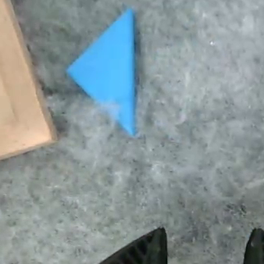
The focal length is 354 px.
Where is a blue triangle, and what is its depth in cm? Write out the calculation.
Position in the image: (110, 71)
Endpoints: (67, 72), (134, 72)
Apparent size = 134 − 67 = 67 px
Physical size ≈ 2.5 cm
Depth = focal length × physical size / apparent size = 354 × 2.5 / 67 = 13.2 cm
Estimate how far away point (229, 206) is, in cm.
14.8
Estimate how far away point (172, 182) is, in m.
0.145
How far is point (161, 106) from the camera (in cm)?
14.3
